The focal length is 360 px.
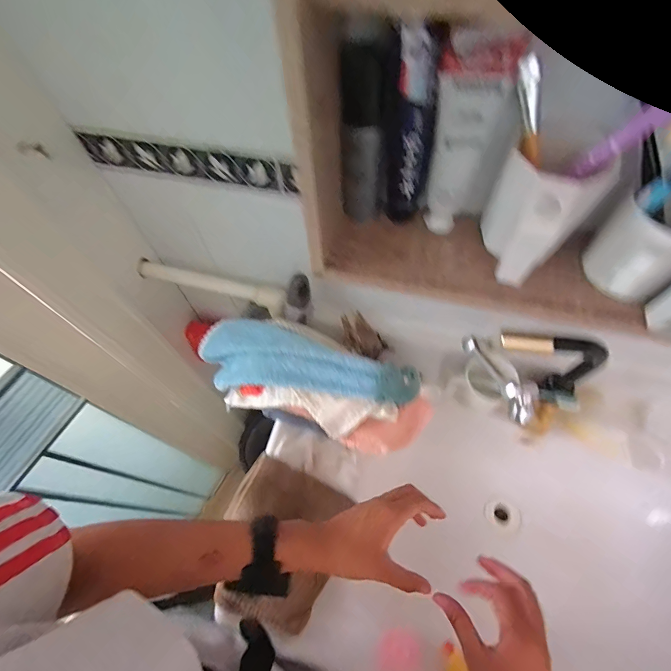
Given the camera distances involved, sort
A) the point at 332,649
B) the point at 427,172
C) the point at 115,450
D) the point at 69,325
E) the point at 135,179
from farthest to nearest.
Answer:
the point at 115,450 → the point at 69,325 → the point at 135,179 → the point at 332,649 → the point at 427,172

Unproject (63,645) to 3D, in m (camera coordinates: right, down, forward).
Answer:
(-0.143, 0.163, 0.191)

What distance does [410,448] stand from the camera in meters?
0.65

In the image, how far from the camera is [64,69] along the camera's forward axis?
41.7 cm

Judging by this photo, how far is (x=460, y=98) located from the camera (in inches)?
10.74

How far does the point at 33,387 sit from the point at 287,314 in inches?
14.41

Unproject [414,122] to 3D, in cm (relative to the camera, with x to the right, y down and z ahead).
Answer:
(6.4, -17.3, 29.6)

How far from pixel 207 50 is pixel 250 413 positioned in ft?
2.98

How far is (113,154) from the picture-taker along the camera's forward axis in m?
0.46

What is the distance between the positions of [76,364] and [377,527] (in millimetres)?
625

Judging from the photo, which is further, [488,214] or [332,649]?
[332,649]

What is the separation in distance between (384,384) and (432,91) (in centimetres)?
34.5

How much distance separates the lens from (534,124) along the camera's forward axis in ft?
0.92

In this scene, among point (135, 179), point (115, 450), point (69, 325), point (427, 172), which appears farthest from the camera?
point (115, 450)

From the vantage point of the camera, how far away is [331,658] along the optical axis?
0.44 meters

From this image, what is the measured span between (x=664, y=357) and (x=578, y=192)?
0.47 metres

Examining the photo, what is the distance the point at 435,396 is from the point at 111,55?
0.61 metres

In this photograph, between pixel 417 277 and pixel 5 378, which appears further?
pixel 5 378

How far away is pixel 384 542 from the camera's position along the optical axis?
369 mm

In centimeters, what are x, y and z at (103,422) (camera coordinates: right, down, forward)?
(-41.6, 15.7, 65.1)

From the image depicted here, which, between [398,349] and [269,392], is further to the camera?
[398,349]

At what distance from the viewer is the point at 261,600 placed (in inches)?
17.96

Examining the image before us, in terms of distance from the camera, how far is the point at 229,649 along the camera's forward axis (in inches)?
14.25
